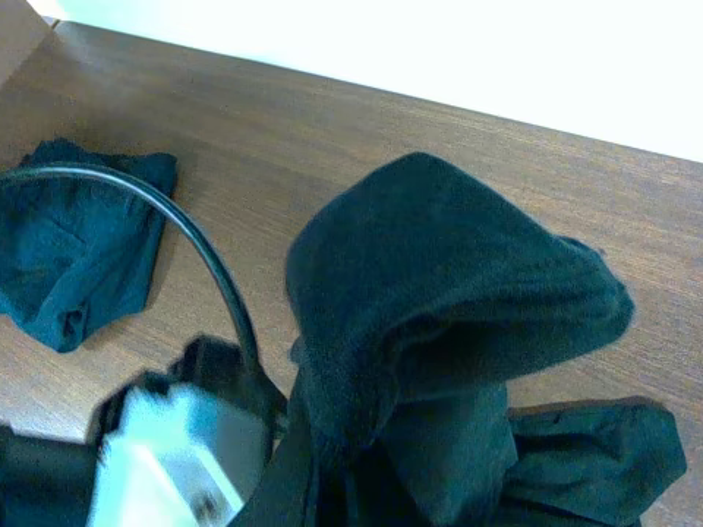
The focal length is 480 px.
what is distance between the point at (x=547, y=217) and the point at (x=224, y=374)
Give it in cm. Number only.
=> 40.6
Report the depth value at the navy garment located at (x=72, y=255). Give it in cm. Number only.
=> 57.1
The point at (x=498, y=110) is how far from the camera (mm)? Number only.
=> 551
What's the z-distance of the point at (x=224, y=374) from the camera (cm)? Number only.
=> 18.3
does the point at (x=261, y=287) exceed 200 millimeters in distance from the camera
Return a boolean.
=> true
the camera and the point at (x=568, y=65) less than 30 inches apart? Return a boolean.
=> true
